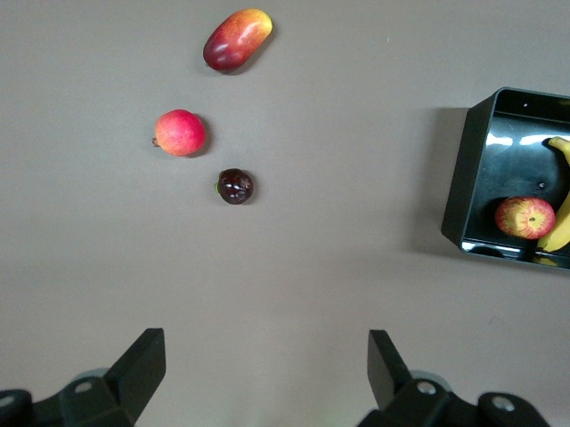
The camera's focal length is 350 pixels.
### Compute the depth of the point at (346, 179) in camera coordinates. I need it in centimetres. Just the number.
60.4

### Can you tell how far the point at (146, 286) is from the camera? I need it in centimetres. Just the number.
65.4

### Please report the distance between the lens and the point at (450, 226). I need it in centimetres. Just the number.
56.7

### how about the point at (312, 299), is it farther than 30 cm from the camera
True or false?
True

